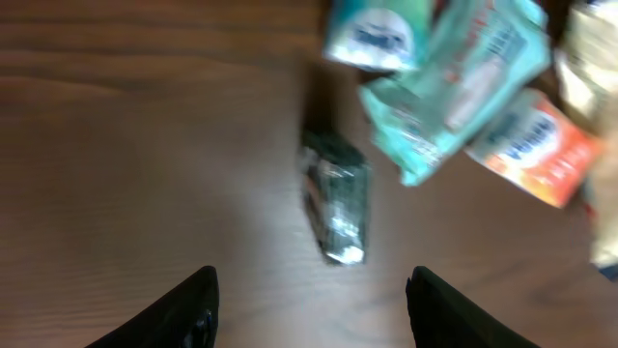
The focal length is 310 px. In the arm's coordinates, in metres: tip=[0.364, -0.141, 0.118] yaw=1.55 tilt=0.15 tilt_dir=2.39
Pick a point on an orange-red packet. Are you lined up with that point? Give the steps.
Orange-red packet: at (531, 145)
Spot straight below the gripper: (291, 162)
Gap right in the image ≈ 0.138 m
Gap up in the image ≈ 0.021 m
Image right, in the arm's axes = (cos(yaw), sin(yaw)) = (cos(1.55), sin(1.55)) = (0.021, 1.000)
Image up, in the arm's axes = (-sin(yaw), cos(yaw)) = (-1.000, 0.021)
Move = gap right × image right + gap up × image up = 0.138 × (0.021, 1.000) + 0.021 × (-1.000, 0.021) = (-0.018, 0.138) m
Goal = tip + move = (0.364, -0.141) + (-0.018, 0.138) = (0.346, -0.003) m
Length of the move = √((-0.018)² + 0.138²) = 0.139 m
Lined up (within 0.02 m)? 0.139 ≥ 0.02, so no
